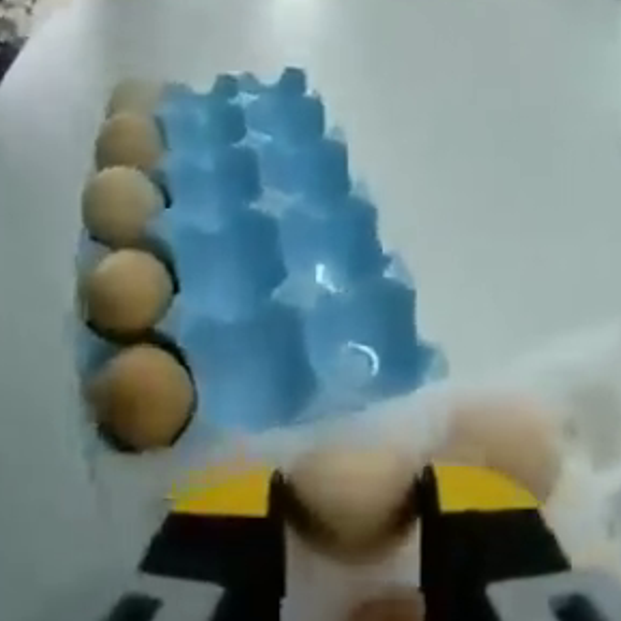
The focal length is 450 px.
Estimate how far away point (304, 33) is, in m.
0.397
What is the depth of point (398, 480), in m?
0.102
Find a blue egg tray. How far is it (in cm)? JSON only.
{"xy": [289, 319], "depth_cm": 17.2}
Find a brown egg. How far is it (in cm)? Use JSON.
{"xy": [140, 392], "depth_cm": 13.7}
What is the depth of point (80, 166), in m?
0.261
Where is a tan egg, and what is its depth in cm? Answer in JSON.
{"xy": [121, 198], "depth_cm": 18.2}
